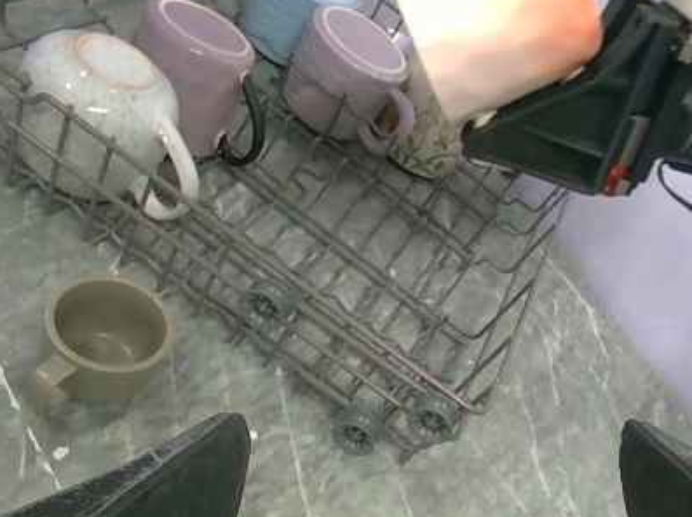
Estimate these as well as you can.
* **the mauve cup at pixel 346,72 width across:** 12.1 cm
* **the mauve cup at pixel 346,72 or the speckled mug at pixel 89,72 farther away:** the mauve cup
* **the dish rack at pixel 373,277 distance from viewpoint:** 59.3 cm
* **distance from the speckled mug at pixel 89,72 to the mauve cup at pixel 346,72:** 25.4 cm
